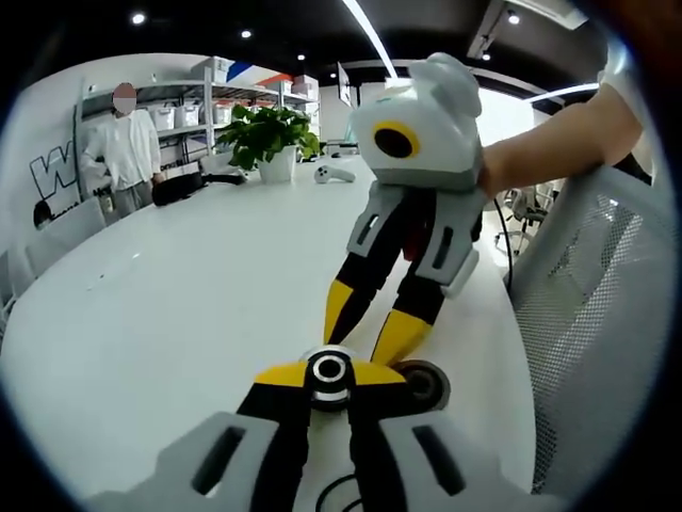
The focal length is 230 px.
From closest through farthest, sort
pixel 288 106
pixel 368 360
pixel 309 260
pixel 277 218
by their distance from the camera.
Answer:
pixel 368 360 → pixel 309 260 → pixel 277 218 → pixel 288 106

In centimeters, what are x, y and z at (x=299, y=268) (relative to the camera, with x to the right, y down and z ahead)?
(-4.3, 1.0, 25.6)

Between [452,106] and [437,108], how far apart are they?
14 millimetres

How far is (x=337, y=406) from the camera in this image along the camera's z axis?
4.31 inches

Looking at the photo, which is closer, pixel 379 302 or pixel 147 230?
pixel 379 302

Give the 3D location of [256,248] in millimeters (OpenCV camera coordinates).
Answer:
(-114, -17, 303)

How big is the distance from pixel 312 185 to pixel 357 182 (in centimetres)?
13.8

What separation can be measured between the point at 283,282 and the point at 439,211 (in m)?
0.17

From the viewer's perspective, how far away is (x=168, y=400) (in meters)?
0.10

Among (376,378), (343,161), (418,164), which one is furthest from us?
(343,161)

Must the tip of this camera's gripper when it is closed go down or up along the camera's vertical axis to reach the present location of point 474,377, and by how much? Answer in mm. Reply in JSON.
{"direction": "down", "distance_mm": 25}

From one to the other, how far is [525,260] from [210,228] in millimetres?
508

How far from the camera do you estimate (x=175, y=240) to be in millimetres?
346

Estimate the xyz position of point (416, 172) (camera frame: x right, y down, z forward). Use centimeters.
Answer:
(4.8, -5.3, 12.4)

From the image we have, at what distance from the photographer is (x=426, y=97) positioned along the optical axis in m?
0.09

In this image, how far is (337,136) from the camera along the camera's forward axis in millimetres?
4913

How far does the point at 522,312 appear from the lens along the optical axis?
176 millimetres

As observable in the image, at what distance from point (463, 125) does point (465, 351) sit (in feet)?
0.52

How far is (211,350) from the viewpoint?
0.15 meters

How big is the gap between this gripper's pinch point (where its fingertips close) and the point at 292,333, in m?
0.07

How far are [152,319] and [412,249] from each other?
26.8 centimetres

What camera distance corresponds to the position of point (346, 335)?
0.17 meters

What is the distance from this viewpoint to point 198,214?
0.47m

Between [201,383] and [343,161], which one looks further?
[343,161]

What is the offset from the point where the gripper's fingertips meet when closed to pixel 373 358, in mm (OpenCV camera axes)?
(18, 0, 7)

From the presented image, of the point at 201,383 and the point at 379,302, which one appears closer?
the point at 201,383

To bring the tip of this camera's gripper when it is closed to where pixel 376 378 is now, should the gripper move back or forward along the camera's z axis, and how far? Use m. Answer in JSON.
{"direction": "back", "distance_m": 0.026}
